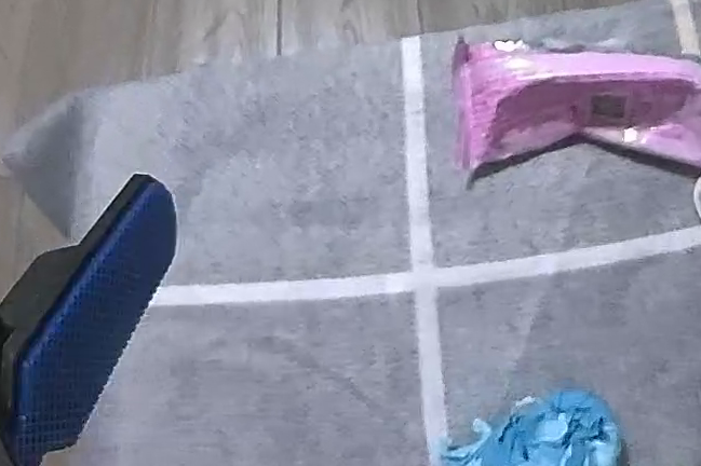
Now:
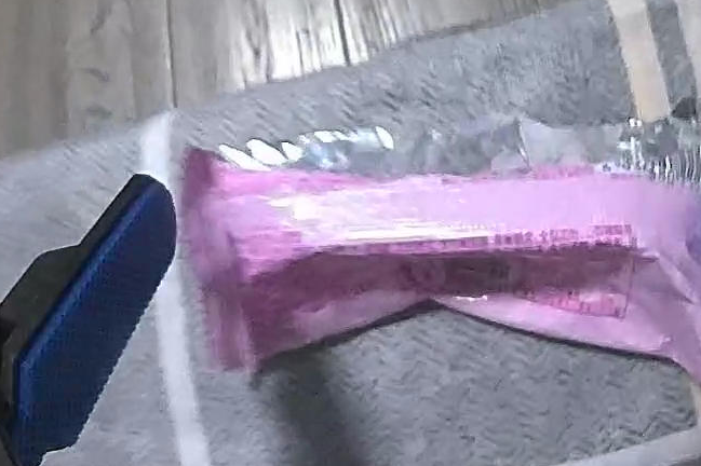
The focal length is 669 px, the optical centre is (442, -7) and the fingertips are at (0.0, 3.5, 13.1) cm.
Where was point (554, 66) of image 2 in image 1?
[638, 27]
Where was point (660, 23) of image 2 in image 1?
[695, 11]
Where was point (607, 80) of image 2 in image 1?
[667, 34]
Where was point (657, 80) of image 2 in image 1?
[693, 36]
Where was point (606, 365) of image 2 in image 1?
[670, 177]
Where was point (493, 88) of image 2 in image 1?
[607, 34]
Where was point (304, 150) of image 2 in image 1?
[517, 45]
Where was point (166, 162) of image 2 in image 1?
[418, 60]
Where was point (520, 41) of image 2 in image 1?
[620, 14]
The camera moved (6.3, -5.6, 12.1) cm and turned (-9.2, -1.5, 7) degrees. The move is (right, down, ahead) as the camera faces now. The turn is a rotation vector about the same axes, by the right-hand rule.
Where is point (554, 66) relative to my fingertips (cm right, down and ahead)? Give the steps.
Match in image 1: (638, 27)
Lens distortion: small
With the camera's turn undone = (638, 27) rotated by (9.2, 1.5, -7) degrees = (655, -106)
Shift in y = -106 - 66 = -172 px
Pixels from centre = -106 - (-7) = -99 px
Depth = (focal length * move down - pixels from centre * move ahead) / shift = (669 * (-5.6) - (-99) * 12.1) / (-172) = (-3746.4 - (-1197.9)) / (-172) = -2548.5 / (-172) = 14.8 cm
Right of the camera = (x - centre x) * depth / focal length = (554 - 442) * 14.8 / 669 = 2.5 cm
Down from the camera = (y - centre y) * depth / focal length = (66 - (-7)) * 14.8 / 669 = 1.6 cm
From the fingertips = (right, down, depth) - fingertips = (2.5, 1.6, 14.8) - (0.0, 3.5, 13.1) = (2.5, -1.9, 1.7) cm
Would closing now pinch that exact spot? no
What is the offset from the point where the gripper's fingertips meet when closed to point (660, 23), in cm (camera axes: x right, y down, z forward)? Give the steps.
Match in image 1: (695, 11)
Lens distortion: small
With the camera's turn undone = (695, 11) rotated by (9.2, 1.5, -7) degrees = (712, -130)
Shift in y = -130 - 23 = -153 px
Pixels from centre = -130 - (-7) = -123 px
Depth = (focal length * move down - pixels from centre * move ahead) / shift = (669 * (-5.6) - (-123) * 12.1) / (-153) = (-3746.4 - (-1488.3)) / (-153) = -2258.1 / (-153) = 14.8 cm
Right of the camera ≈ 5.0 cm
Down from the camera ≈ 0.7 cm
From the fingertips = (right, down, depth) - fingertips = (5.0, 0.7, 14.8) - (0.0, 3.5, 13.1) = (5.0, -2.8, 1.7) cm
Would closing now pinch that exact spot? no
